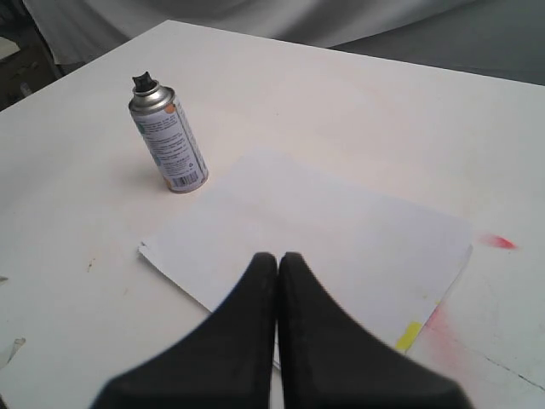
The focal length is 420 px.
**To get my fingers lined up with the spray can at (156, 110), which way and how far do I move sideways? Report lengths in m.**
0.129 m to the left.

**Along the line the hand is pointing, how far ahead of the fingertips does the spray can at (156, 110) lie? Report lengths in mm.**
384 mm.

